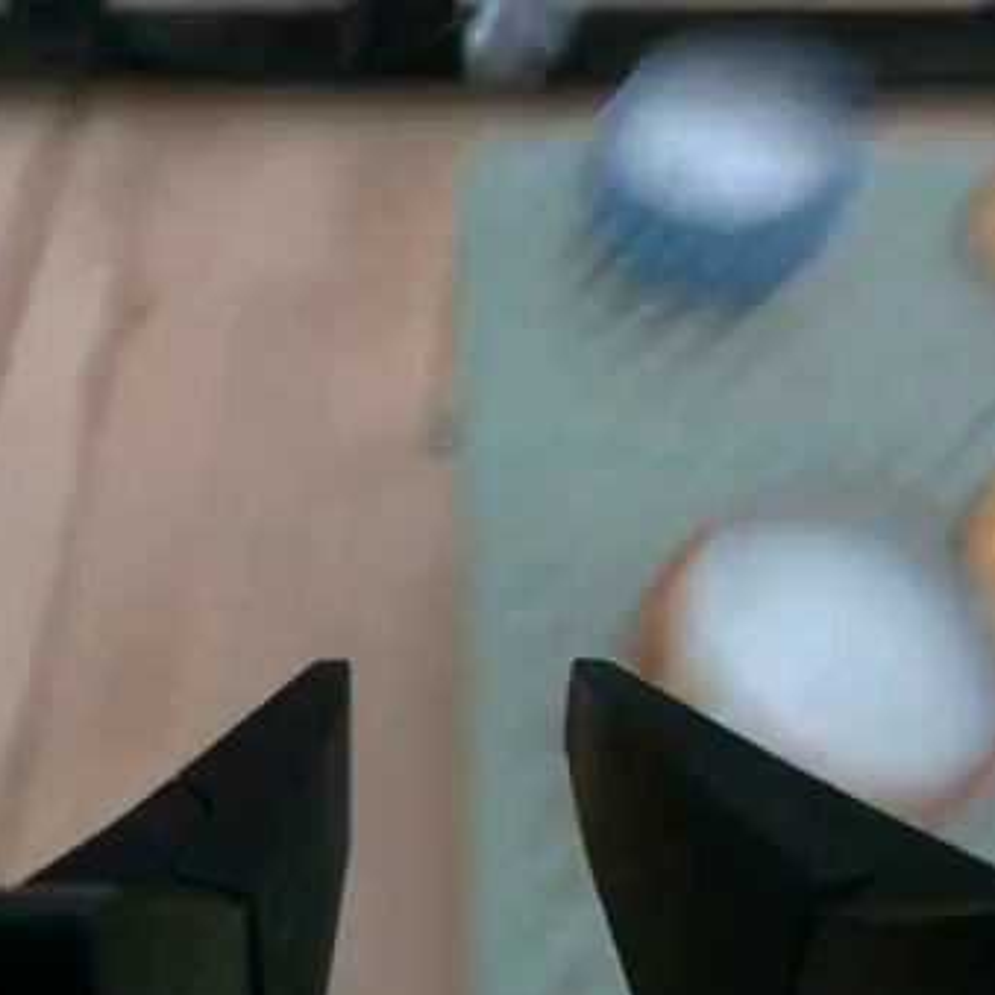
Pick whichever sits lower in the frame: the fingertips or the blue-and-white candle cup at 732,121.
the fingertips

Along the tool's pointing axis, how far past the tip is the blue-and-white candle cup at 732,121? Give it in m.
0.152

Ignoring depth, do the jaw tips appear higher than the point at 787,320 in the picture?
no

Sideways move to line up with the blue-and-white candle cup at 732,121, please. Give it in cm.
right by 7.8

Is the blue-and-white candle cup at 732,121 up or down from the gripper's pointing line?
up

